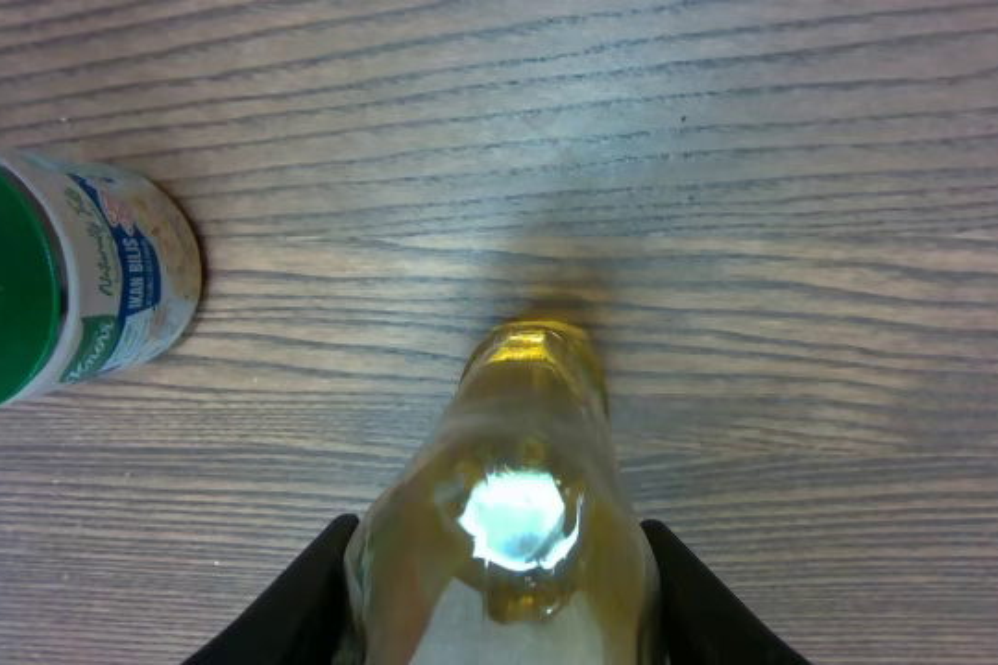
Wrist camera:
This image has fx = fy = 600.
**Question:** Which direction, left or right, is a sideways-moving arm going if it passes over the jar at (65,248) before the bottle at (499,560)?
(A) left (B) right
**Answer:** B

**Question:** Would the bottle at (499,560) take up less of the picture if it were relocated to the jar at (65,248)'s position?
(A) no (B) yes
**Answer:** B

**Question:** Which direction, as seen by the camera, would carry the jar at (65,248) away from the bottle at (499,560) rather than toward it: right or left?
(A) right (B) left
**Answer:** B

